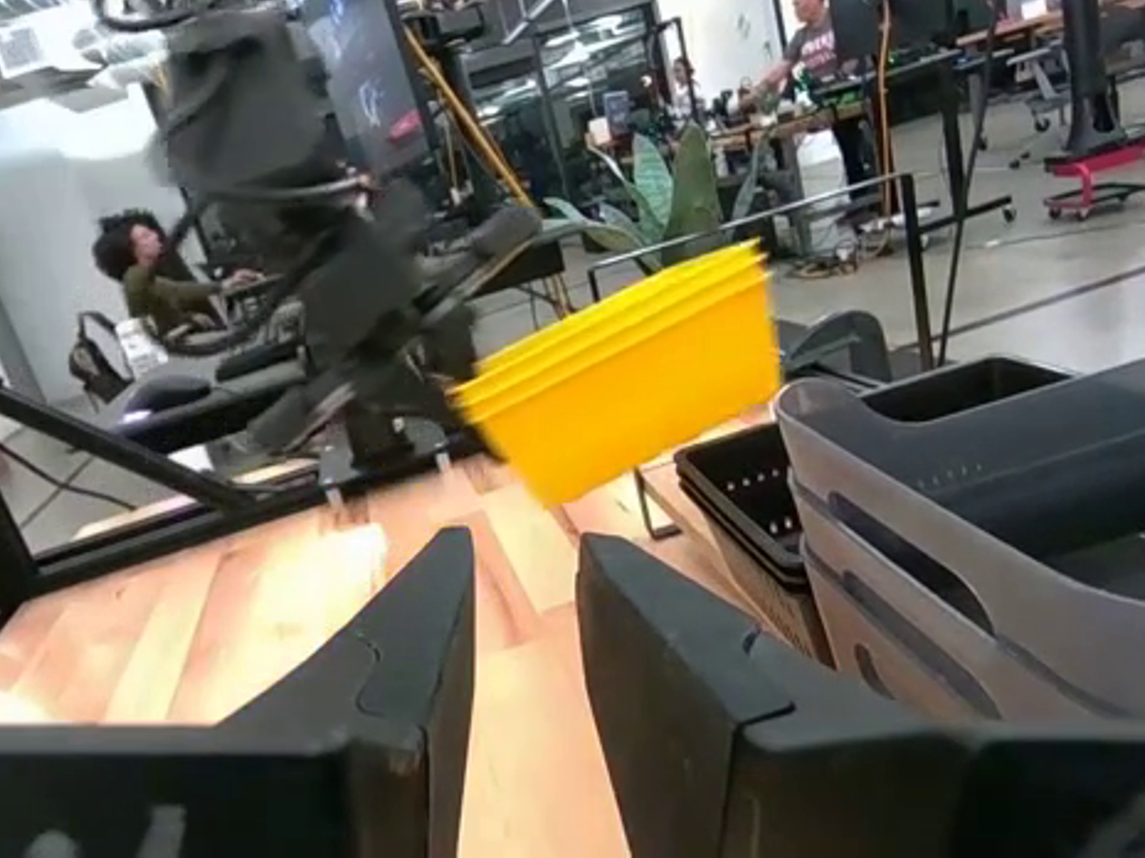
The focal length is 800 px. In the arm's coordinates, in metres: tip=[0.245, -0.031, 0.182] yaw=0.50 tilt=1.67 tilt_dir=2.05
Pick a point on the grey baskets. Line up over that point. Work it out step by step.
Grey baskets: pixel (1057, 514)
Where the gripper would land: below the picture
Offset right in the picture: about 0.154 m
Offset up in the picture: about 0.132 m
Picture right, in the arm's axes = (cos(yaw), sin(yaw)) = (cos(0.50), sin(0.50)) = (0.878, 0.479)
Picture up, in the arm's axes = (-sin(yaw), cos(yaw)) = (-0.479, 0.878)
Move = offset right * picture right + offset up * picture up = 0.154 * (0.878, 0.479) + 0.132 * (-0.479, 0.878) = (0.072, 0.190) m
Target = tip + move = (0.245, -0.031) + (0.072, 0.190) = (0.317, 0.159) m
Distance to move = sqrt(0.072^2 + 0.190^2) = 0.203 m
Already lined up (within 0.02 m)? 0.203 >= 0.02, so no
